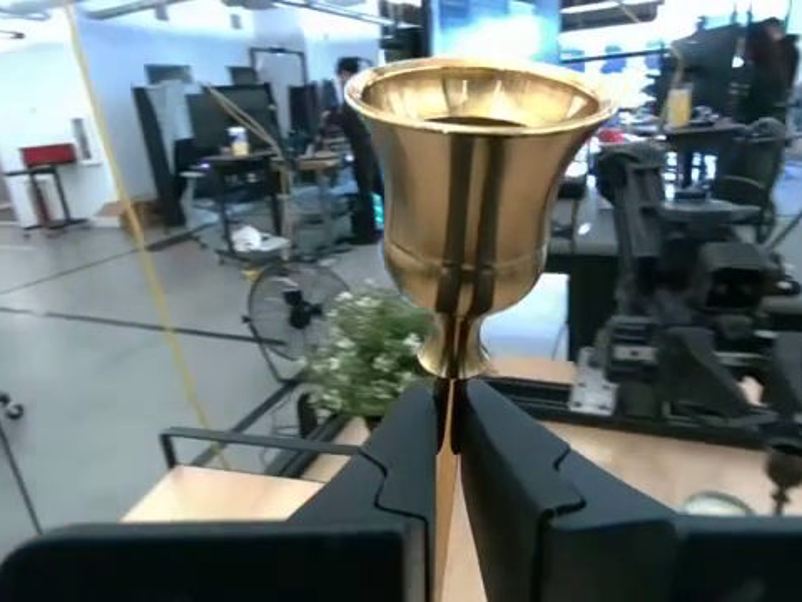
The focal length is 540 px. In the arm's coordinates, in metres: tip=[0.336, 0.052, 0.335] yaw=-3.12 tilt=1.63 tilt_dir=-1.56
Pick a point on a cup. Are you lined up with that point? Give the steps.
Cup: pixel (472, 151)
Spot straight below the gripper: (438, 401)
Offset right in the image: about 0.004 m
Offset up in the image: about -0.024 m, after correcting for the viewing angle (in raw pixels, the point is above the landing spot)
Image right, in the arm's axes = (cos(yaw), sin(yaw)) = (cos(-3.12), sin(-3.12)) = (-1.000, -0.022)
Image up, in the arm's axes = (-sin(yaw), cos(yaw)) = (0.022, -1.000)
Move = offset right * image right + offset up * image up = 0.004 * (-1.000, -0.022) + (-0.024) * (0.022, -1.000) = (-0.005, 0.024) m
Goal = tip + move = (0.336, 0.052) + (-0.005, 0.024) = (0.331, 0.076) m
Distance to move = sqrt((-0.005)^2 + 0.024^2) = 0.025 m
Lined up (within 0.02 m)? 0.025 >= 0.02, so no
